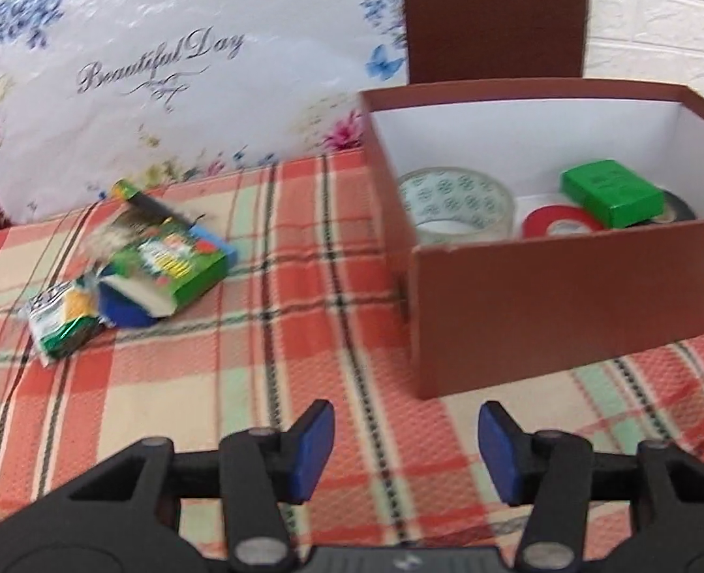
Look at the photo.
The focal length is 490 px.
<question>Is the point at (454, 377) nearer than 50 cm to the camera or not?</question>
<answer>Yes</answer>
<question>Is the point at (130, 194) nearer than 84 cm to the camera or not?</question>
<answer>Yes</answer>
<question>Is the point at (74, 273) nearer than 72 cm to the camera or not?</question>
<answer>Yes</answer>
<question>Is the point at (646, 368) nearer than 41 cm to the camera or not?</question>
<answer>Yes</answer>
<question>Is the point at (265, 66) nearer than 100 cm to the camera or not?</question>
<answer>Yes</answer>
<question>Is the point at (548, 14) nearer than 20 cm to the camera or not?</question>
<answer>No</answer>
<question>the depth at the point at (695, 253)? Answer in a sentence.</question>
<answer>The camera sees the point at (695, 253) at a depth of 19.8 cm.</answer>
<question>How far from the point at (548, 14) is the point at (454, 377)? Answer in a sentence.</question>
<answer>The direct distance between the point at (454, 377) and the point at (548, 14) works out to 40.1 cm.</answer>
